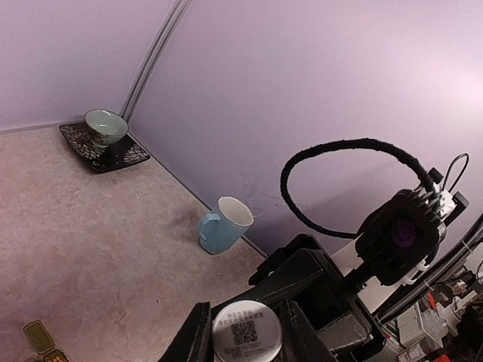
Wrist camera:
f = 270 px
Operator: What would the camera-frame (x right, y up, z forward) coordinates of the pale blue ceramic mug be, in inches, if you shifted the origin to the gripper's fingertips?
Robot: (-1.7, -1.5, 16.3)
